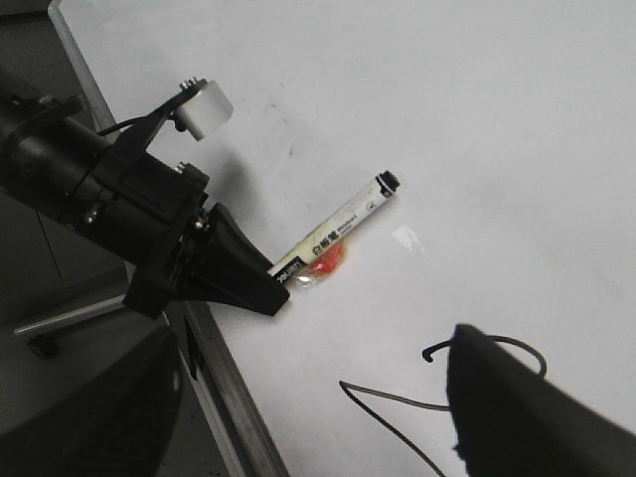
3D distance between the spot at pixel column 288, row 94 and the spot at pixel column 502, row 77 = 17 cm.
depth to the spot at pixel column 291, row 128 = 38 cm.
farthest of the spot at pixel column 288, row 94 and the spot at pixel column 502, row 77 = The spot at pixel column 288, row 94.
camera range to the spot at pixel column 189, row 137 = 45 cm.
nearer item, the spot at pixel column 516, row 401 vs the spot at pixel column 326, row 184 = The spot at pixel column 516, row 401.
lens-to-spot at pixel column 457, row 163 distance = 29 cm.
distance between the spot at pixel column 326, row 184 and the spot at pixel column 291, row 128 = 6 cm.
